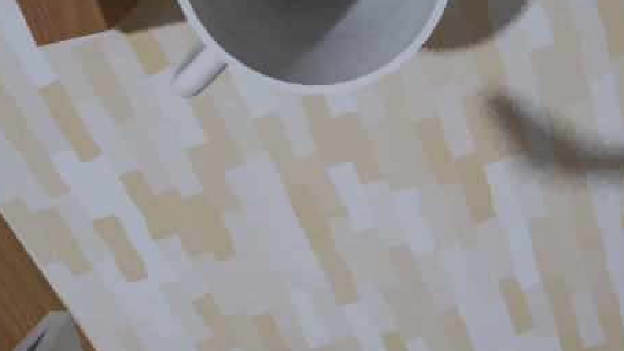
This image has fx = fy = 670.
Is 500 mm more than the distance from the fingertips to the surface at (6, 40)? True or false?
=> true
